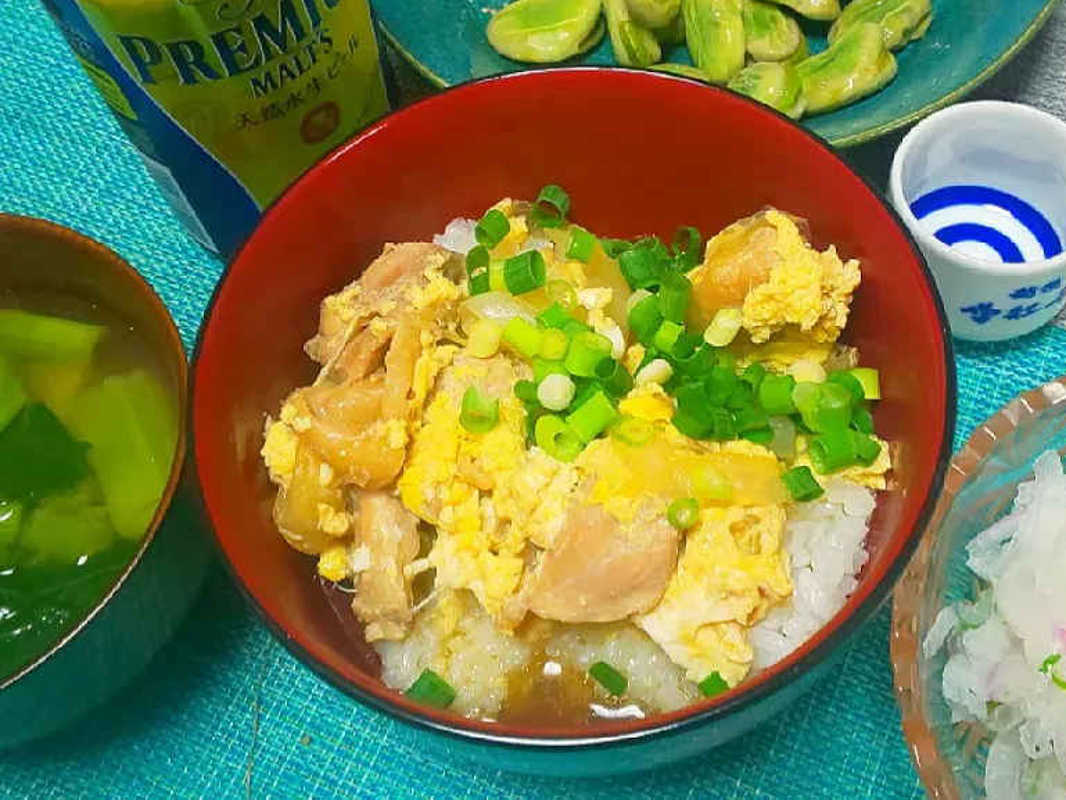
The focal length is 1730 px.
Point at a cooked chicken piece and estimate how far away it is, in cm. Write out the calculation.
Position in the image: (774, 280)
Opposite edges: (699, 266), (850, 296)
Span in the image = √((850 - 699)² + (296 - 266)²) = 154 px
Actual span ≈ 3.2 cm
Distance from the camera = focal length × actual span / span in the image = 1730 × 3.2 / 154 = 35.9 cm
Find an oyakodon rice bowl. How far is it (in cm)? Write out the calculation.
Position in the image: (585, 458)
Opposite edges: (280, 497), (868, 430)
Span in the image = √((868 - 280)² + (497 - 430)²) = 592 px
Actual span ≈ 11.8 cm
Distance from the camera = focal length × actual span / span in the image = 1730 × 11.8 / 592 = 34.5 cm
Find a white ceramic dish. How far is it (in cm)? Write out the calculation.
Position in the image: (1000, 214)
Opposite edges: (975, 103), (1027, 330)
Span in the image = √((1027 - 975)² + (330 - 103)²) = 233 px
Actual span ≈ 5.8 cm
Distance from the camera = focal length × actual span / span in the image = 1730 × 5.8 / 233 = 43.1 cm
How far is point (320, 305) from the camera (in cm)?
37.4
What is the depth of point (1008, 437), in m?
0.357
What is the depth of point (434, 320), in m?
0.363
